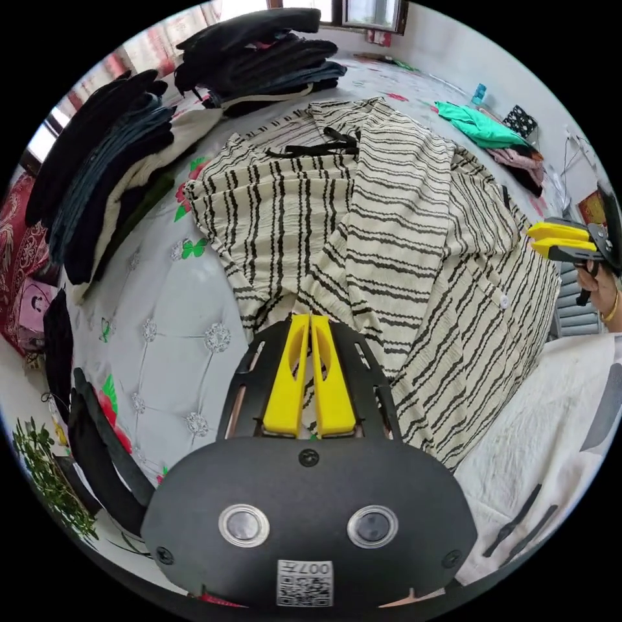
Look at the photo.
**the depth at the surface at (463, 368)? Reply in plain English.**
The surface at (463, 368) is at a depth of 17.2 centimeters.

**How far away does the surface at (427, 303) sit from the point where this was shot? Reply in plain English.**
The surface at (427, 303) appears at a camera distance of 18.6 centimeters.

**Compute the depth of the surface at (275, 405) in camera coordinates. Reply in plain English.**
The camera sees the surface at (275, 405) at a depth of 6.7 centimeters.

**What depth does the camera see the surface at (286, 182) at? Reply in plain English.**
Along the camera's viewing axis, the surface at (286, 182) is 18.7 centimeters out.

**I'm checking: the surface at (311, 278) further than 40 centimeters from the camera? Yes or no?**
no

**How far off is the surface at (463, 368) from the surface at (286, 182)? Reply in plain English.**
The distance from the surface at (286, 182) to the surface at (463, 368) is 31.4 centimeters.

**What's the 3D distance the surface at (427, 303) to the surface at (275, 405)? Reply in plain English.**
The distance of the surface at (427, 303) from the surface at (275, 405) is about 19.7 centimeters.

